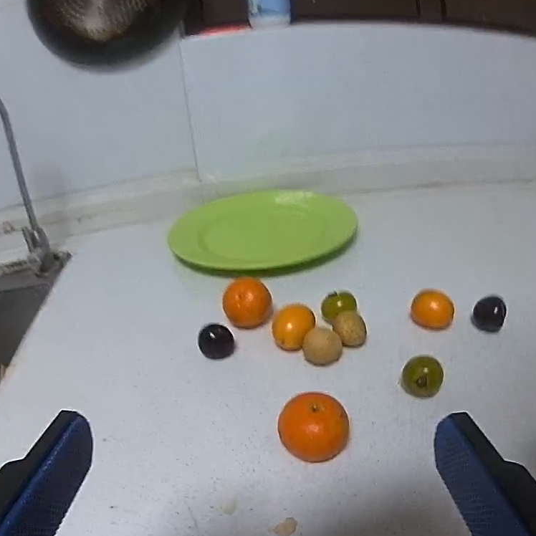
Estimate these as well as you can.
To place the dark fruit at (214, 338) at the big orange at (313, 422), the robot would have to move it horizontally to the right in the image.
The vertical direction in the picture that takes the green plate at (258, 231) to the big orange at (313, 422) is down.
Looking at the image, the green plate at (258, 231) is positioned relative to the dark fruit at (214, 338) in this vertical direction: up.
